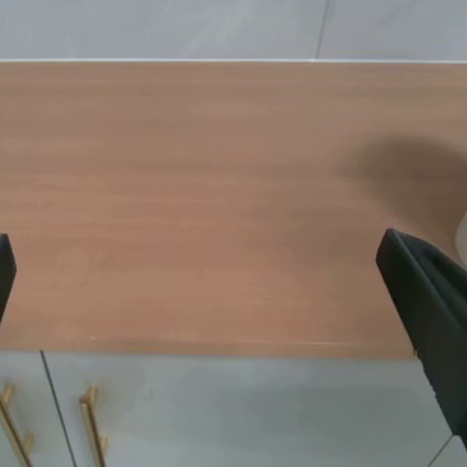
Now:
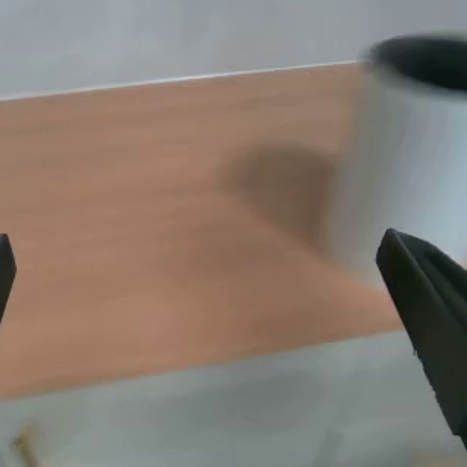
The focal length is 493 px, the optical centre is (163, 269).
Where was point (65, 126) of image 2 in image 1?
[179, 92]
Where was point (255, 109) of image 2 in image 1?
[388, 98]
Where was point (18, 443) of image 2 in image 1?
[82, 403]
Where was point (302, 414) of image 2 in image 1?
[392, 438]
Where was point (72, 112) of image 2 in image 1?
[187, 80]
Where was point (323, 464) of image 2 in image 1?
out of view
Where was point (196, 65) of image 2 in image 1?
[327, 46]
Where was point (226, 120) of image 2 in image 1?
[354, 105]
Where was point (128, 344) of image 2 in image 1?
[215, 319]
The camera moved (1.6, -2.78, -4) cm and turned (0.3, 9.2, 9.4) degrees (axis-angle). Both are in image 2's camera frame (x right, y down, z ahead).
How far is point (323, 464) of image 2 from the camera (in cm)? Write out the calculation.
Match in image 1: out of view, so can't triangulate
Estimated depth ≈ 74.4 cm
